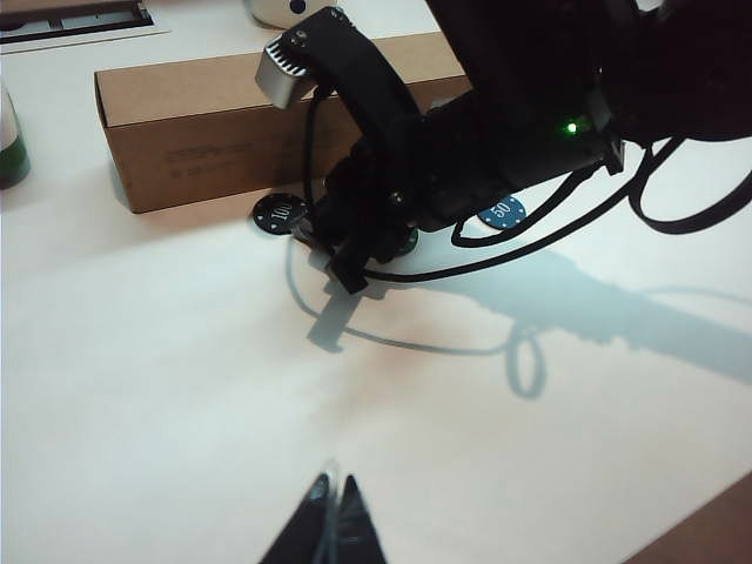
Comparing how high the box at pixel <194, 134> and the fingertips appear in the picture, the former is higher.
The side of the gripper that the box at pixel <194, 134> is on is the left.
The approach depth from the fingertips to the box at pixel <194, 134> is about 10.7 inches.
